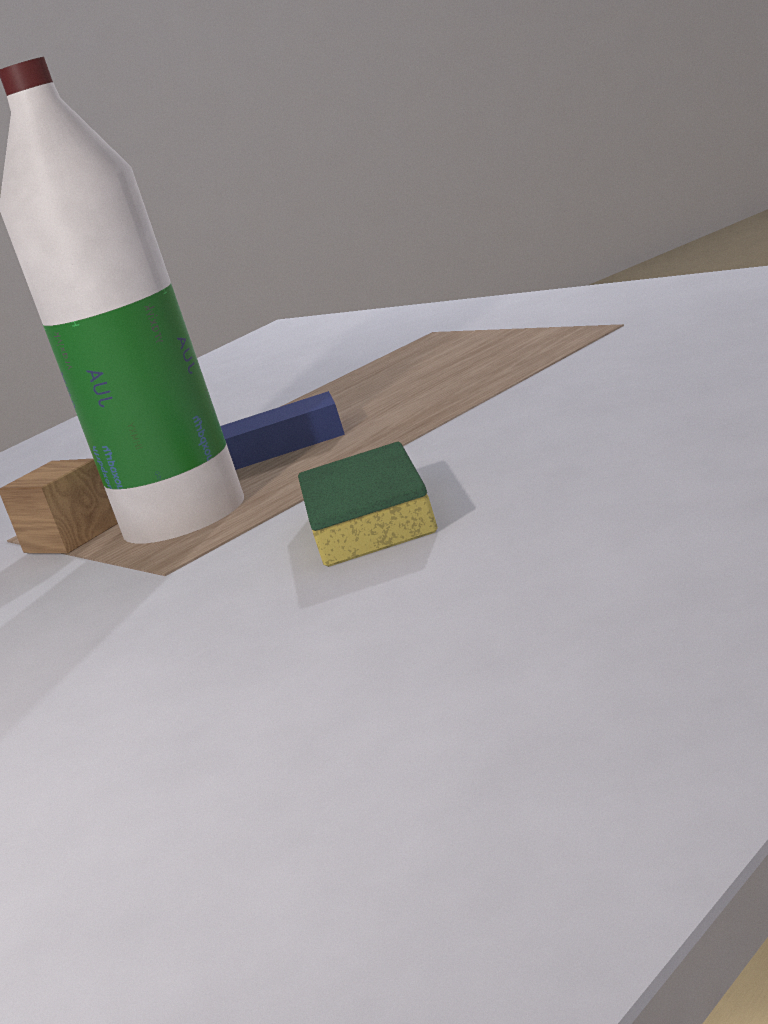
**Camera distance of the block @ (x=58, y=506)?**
roughly 94.0 cm

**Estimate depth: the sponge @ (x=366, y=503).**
roughly 77.1 cm

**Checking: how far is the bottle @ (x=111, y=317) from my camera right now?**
roughly 86.2 cm

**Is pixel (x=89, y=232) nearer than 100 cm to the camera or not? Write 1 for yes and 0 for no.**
1

